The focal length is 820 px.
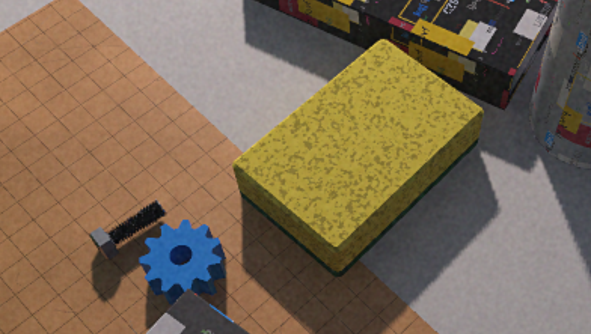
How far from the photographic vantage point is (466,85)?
45.0 cm

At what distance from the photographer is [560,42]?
1.218 feet

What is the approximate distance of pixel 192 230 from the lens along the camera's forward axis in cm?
40.5

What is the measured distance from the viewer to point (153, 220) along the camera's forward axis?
1.390 ft

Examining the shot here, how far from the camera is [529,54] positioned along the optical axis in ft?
1.500

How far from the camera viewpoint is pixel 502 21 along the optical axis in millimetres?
443

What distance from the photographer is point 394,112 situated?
0.416m

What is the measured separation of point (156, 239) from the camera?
0.404 m

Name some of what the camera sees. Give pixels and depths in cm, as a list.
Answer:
- sponge (358, 155): 40.4 cm
- bolt (125, 229): 41.7 cm
